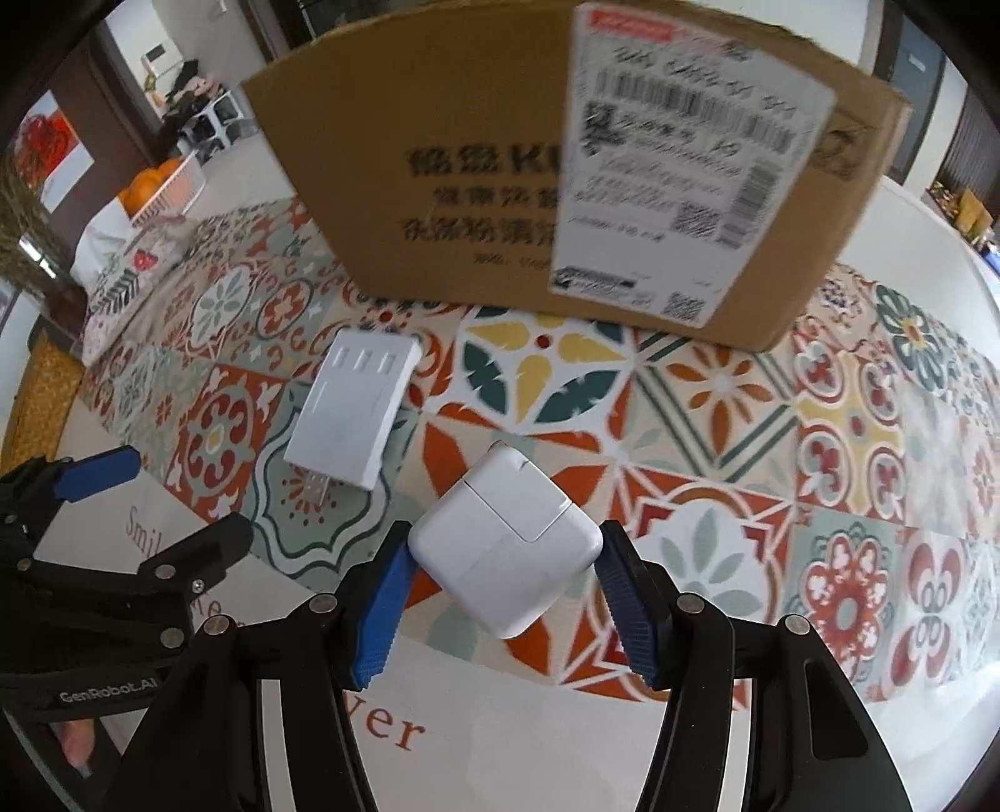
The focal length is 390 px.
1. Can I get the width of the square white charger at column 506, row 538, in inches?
Roughly 1.7 inches.
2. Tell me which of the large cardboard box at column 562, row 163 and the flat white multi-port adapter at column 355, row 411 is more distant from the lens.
The flat white multi-port adapter is farther.
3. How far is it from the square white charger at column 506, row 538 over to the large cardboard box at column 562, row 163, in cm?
That's roughly 12.0 centimeters.
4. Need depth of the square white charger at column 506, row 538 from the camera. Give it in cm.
About 10.2 centimeters from the camera.
